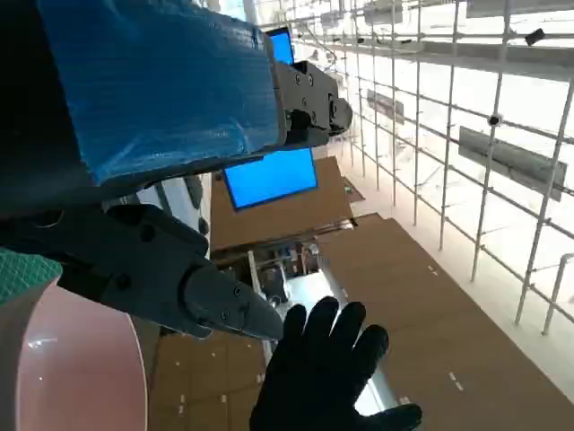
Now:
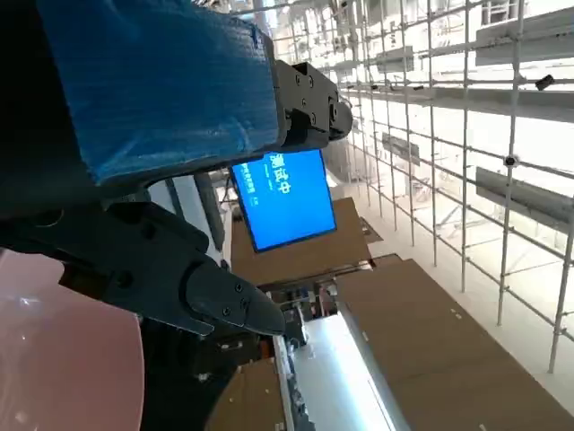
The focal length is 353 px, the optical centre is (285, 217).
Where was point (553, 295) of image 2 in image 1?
[525, 253]
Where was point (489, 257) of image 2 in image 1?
[467, 216]
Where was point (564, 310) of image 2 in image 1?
[534, 266]
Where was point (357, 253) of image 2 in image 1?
[339, 212]
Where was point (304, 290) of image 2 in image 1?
[286, 249]
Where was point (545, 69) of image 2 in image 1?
[536, 23]
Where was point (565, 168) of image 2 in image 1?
[547, 128]
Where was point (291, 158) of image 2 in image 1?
hidden
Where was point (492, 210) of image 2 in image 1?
[473, 170]
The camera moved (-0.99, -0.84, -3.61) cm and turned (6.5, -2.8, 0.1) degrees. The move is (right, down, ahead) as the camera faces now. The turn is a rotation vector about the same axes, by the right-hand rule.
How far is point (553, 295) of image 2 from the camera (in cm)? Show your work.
Match in image 1: (525, 253)
Lens distortion: small
Without the rotation = (525, 253) rotated by (-6.5, 2.8, -0.1) degrees = (556, 296)
Shift in x = 556 - 553 = 3 px, too small to triangulate
Estimated depth ≈ 287.7 cm
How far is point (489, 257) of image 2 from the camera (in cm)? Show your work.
Match in image 1: (467, 216)
Lens distortion: small
Without the rotation = (467, 216) rotated by (-6.5, 2.8, -0.1) degrees = (491, 256)
Shift in x = 491 - 489 = 2 px, too small to triangulate
Estimated depth ≈ 361.0 cm
